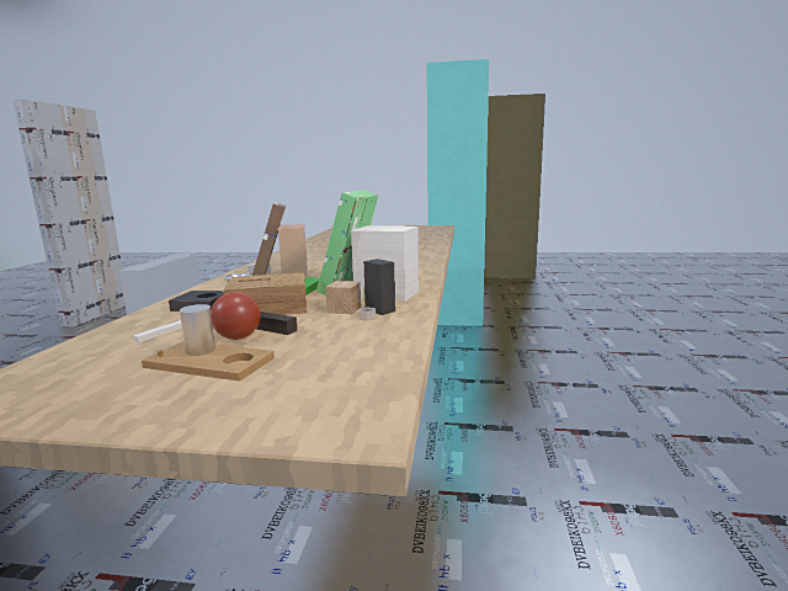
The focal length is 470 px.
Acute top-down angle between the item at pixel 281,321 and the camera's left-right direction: 29 deg
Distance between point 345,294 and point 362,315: 5.2 centimetres
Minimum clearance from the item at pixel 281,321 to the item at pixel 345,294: 9.2 centimetres
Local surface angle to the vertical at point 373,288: 0 deg
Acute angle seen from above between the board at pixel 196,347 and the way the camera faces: 71 deg
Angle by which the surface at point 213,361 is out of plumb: 90 deg
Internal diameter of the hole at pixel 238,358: 3.5 centimetres
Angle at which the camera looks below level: 15 deg
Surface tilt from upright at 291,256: 0 deg
